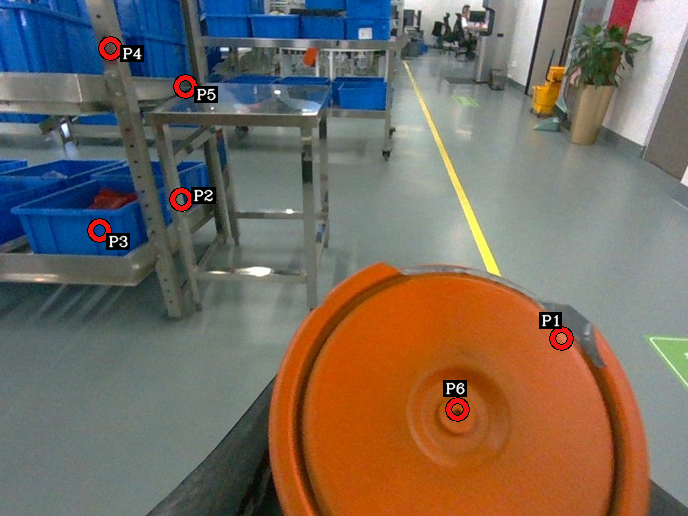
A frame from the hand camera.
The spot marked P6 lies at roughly 0.07 metres from the camera.
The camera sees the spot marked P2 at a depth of 1.51 metres.
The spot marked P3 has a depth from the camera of 1.39 metres.
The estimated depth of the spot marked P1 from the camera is 0.07 metres.
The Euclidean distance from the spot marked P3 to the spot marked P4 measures 0.55 metres.
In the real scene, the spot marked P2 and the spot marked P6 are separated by 1.59 metres, point to point.
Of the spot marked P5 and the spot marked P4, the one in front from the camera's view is the spot marked P4.
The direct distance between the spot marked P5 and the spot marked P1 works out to 2.01 metres.
